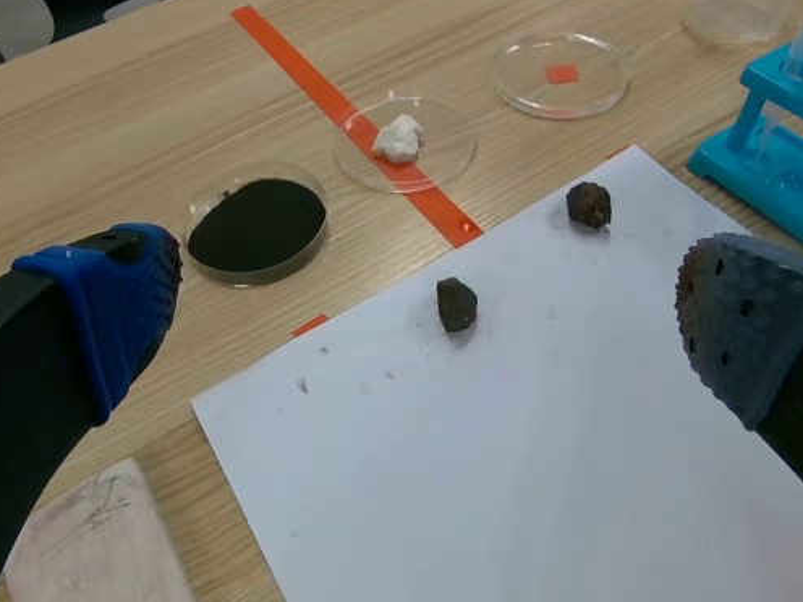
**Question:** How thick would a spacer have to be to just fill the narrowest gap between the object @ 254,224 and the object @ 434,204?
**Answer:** 37 mm

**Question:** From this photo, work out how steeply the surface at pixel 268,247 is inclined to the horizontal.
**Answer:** 3 deg

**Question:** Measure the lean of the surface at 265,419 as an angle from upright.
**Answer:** 89 deg

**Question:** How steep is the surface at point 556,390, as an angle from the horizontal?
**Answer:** 0 deg

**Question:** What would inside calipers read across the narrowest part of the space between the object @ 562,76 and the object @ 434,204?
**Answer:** 86 mm

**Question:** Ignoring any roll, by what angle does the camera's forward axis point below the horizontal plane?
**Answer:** 56 deg

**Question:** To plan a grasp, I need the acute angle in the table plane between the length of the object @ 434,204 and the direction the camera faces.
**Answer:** 30 deg

